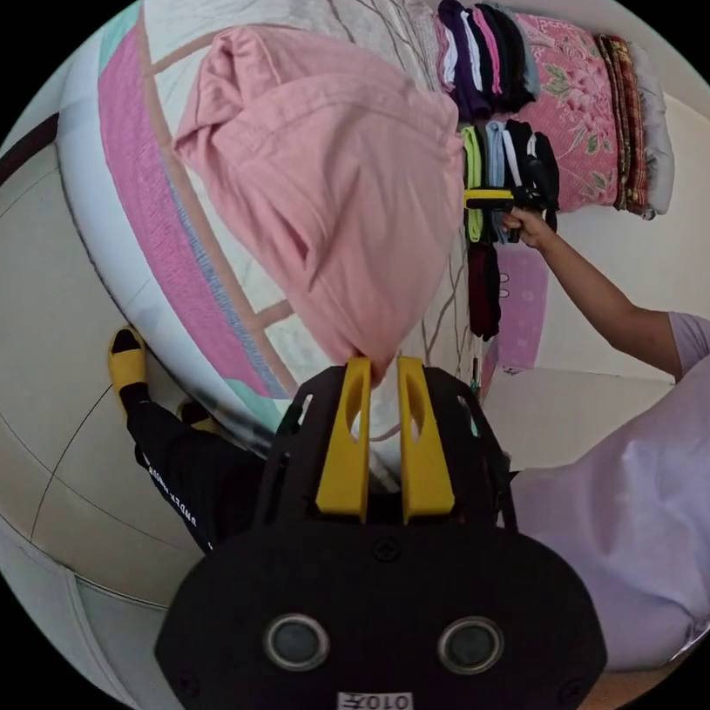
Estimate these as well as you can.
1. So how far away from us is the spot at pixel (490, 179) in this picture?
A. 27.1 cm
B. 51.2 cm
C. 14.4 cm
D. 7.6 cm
B. 51.2 cm
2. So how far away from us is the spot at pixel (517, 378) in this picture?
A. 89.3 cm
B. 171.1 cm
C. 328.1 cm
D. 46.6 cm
B. 171.1 cm
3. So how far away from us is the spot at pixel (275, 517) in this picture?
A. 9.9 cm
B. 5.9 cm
B. 5.9 cm
